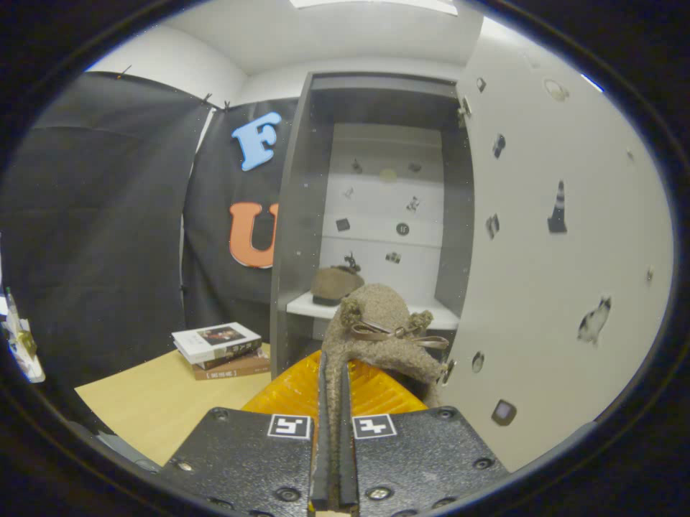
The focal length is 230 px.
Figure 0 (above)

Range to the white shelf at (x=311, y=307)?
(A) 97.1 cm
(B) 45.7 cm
B
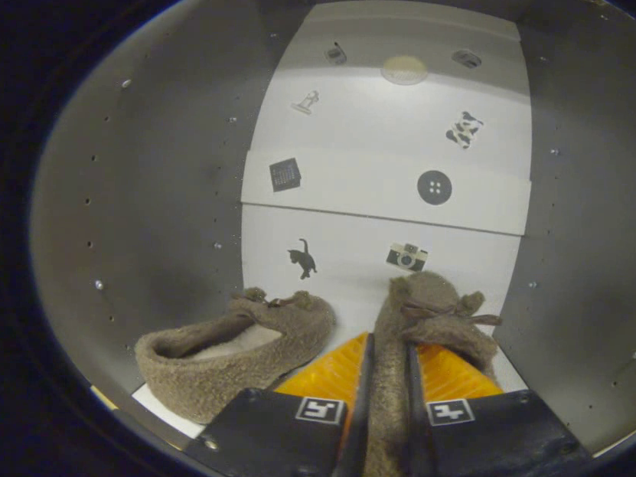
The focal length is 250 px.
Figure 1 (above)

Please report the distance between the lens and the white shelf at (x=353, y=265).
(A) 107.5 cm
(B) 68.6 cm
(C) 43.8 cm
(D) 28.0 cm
D
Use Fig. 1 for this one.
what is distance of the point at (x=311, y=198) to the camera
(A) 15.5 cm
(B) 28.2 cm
B
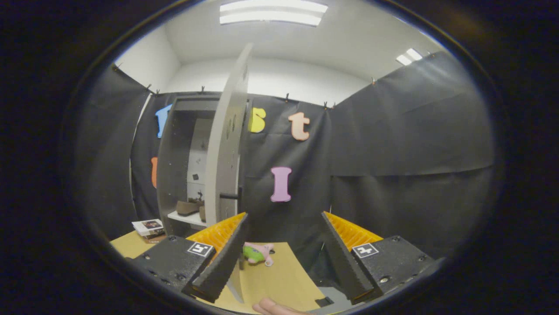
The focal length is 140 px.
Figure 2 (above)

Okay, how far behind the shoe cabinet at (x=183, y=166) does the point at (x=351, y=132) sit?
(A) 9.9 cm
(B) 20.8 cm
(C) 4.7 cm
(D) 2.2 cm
B
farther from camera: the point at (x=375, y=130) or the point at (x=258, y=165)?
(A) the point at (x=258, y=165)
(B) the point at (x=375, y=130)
A
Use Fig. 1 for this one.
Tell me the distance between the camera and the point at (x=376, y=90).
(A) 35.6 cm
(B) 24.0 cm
B
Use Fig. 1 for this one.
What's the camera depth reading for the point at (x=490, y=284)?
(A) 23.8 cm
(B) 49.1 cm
A
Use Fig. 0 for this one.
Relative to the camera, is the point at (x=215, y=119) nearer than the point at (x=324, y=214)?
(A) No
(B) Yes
A
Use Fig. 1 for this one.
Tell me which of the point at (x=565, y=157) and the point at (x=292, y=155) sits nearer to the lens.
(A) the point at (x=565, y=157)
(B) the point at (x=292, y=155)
A
